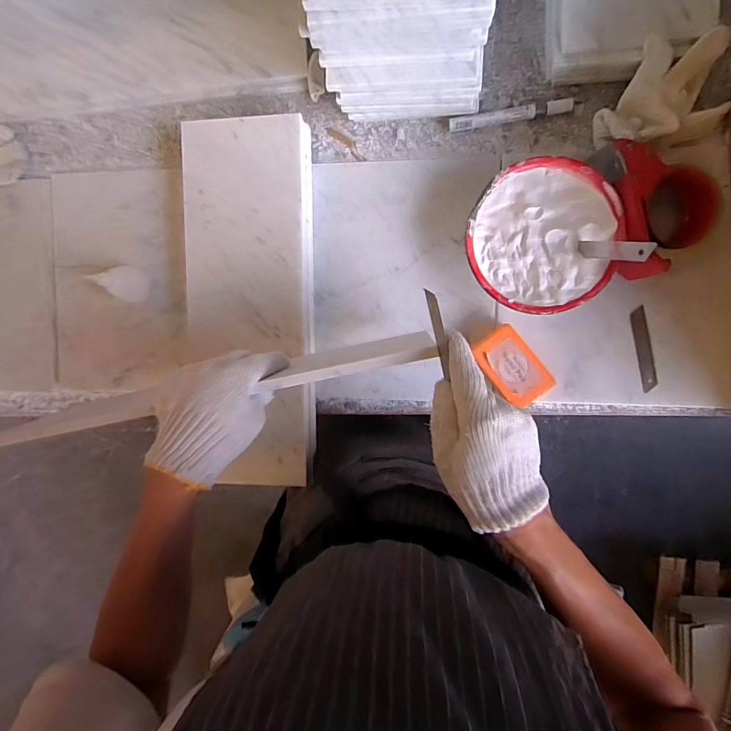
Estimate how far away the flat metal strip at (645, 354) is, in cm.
48.1
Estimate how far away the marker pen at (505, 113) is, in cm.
47.8
